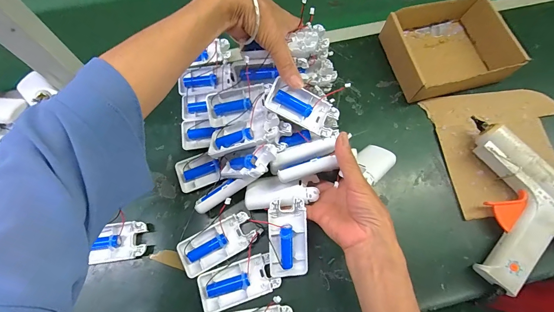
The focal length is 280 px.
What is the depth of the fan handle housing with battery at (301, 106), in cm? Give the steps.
Edge pixels: (266, 97), (337, 133)
Real size ≈ 10.2 cm
Apparent size = sqrt((337 - 266)^2 + (133 - 97)^2) = 80 px
Depth = focal length * real size / apparent size = 280 * 10.2 / 80 = 35.7 cm
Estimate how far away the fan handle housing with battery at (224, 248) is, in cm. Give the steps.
Edge pixels: (184, 270), (260, 228)
Real size ≈ 11.1 cm
Apparent size = sqrt((260 - 184)^2 + (270 - 228)^2) = 87 px
Depth = focal length * real size / apparent size = 280 * 11.1 / 87 = 35.7 cm
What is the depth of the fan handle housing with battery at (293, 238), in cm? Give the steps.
Edge pixels: (286, 199), (288, 276)
Real size ≈ 9.2 cm
Apparent size = sqrt((288 - 286)^2 + (276 - 199)^2) = 77 px
Depth = focal length * real size / apparent size = 280 * 9.2 / 77 = 33.5 cm
